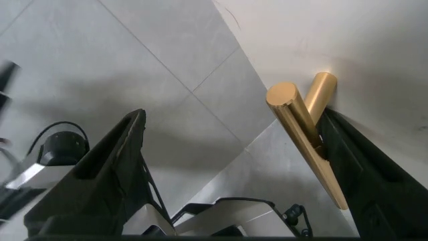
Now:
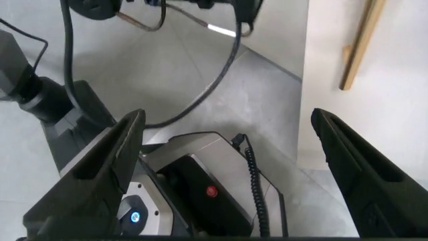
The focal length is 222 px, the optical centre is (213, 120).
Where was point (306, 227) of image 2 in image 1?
out of view
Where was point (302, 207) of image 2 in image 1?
out of view
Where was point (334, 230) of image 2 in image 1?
out of view
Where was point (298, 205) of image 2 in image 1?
out of view
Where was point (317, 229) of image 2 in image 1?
out of view
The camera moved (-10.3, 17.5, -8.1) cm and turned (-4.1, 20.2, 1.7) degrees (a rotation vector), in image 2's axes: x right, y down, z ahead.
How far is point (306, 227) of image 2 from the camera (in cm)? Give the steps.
Same point in image 1: out of view, so can't triangulate
Estimated depth ≈ 67.3 cm
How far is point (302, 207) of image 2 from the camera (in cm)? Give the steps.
Same point in image 1: out of view, so can't triangulate
Estimated depth ≈ 69.7 cm
